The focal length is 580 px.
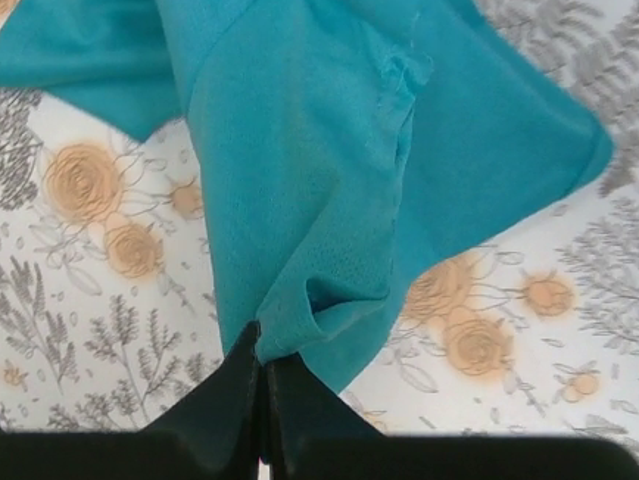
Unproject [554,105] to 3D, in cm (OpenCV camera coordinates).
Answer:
(9.7, -5.6, 25.1)

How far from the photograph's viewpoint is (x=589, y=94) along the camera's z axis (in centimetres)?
26.4

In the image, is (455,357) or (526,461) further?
(455,357)

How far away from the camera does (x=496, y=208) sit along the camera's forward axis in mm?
258

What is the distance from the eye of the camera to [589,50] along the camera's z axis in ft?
0.860

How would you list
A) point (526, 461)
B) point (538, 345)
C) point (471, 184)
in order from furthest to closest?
point (538, 345), point (471, 184), point (526, 461)

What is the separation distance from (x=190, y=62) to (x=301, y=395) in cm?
17.4

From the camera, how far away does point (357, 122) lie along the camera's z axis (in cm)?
21.8

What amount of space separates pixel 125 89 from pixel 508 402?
0.232 m

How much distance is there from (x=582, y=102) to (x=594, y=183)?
0.036 metres

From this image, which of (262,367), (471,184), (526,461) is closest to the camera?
(526,461)

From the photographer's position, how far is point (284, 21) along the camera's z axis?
223 mm

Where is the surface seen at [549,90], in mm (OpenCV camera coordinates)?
(96, -63, 253)

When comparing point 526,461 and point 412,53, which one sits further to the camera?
point 412,53

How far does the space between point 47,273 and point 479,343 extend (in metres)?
0.216

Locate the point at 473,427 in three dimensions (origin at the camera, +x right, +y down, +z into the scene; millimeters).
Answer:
(73, 90, 280)

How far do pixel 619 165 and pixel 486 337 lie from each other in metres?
0.096

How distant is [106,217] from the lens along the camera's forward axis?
281 millimetres

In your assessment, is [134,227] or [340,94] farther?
[134,227]

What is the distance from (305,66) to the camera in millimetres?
219

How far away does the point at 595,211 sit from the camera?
0.880 ft

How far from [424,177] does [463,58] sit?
4.9cm

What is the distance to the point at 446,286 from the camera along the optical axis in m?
0.275
